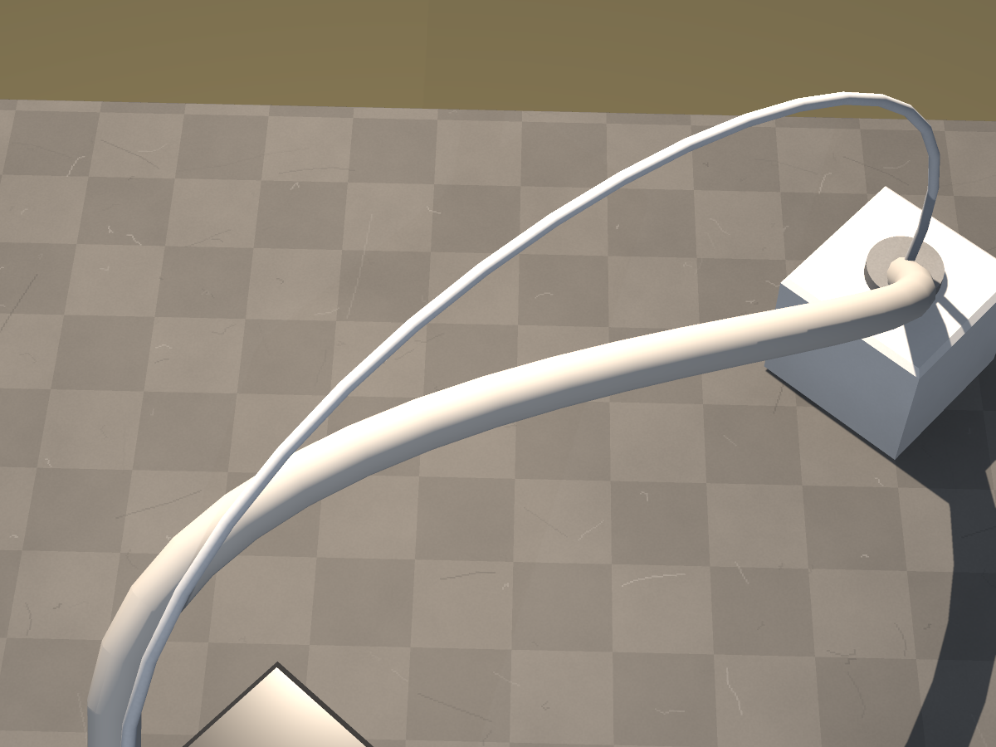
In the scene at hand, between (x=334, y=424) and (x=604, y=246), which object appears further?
(x=604, y=246)

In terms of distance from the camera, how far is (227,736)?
53.9cm

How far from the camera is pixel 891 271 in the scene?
0.685 m

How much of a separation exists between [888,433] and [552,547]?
0.398 ft

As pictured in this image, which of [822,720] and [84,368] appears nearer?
[822,720]

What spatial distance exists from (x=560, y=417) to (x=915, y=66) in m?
1.381

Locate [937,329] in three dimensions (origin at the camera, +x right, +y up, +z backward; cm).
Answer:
(14.5, 1.5, -68.4)

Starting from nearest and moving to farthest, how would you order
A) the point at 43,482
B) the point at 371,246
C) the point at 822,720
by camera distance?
the point at 822,720, the point at 43,482, the point at 371,246

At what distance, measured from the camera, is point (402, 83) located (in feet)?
6.552

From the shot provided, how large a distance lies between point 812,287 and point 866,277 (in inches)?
0.73

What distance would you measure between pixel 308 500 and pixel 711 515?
249mm

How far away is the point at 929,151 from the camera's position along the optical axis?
621mm

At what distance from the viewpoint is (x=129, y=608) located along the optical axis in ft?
1.575

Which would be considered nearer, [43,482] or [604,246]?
[43,482]

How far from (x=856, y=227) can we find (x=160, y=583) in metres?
0.321

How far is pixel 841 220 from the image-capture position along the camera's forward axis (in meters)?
0.778

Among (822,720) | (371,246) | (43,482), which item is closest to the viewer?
(822,720)

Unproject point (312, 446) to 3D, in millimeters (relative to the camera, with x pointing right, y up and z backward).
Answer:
(-43, -17, -487)

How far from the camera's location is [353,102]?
6.503 feet

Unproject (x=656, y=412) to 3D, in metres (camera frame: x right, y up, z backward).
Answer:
(0.056, -0.013, -0.728)

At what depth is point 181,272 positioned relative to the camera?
29.97 inches

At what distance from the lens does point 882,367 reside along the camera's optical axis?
0.686 m

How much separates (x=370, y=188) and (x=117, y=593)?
0.625 ft
